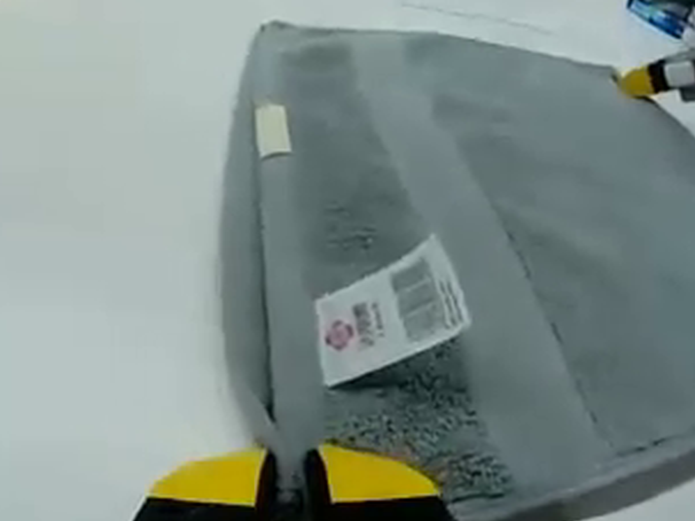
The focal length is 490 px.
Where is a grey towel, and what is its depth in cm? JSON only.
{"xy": [645, 320], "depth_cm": 16.3}
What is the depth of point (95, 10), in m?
0.382
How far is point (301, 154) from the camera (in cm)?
21.5
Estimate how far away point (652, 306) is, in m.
0.169
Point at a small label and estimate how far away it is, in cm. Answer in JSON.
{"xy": [274, 141], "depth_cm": 22.2}
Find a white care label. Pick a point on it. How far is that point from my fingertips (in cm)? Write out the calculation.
Where the fingertips would meet: at (304, 419), depth ≈ 12.4 cm
White care label: at (402, 313), depth ≈ 13.6 cm
Forward = object depth - fingertip depth = 13.6 - 12.4 = 1.2 cm
Right of the fingertips ≈ 2.8 cm
Down from the fingertips ≈ -2.7 cm
Distance = √(forward² + right² + down²) = √(1.2² + 2.8² + (-2.7)²) = 4.1 cm
